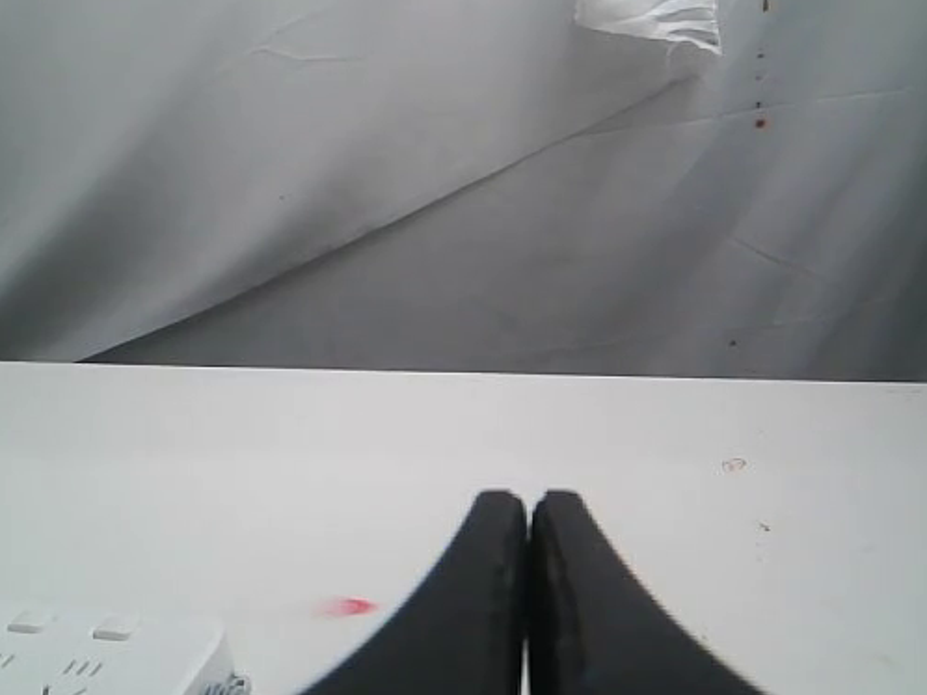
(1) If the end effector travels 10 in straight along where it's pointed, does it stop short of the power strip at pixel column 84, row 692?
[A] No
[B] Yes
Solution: [A] No
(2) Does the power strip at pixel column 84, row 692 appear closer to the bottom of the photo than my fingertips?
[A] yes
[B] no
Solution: [A] yes
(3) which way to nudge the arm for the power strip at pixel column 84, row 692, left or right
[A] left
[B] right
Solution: [A] left
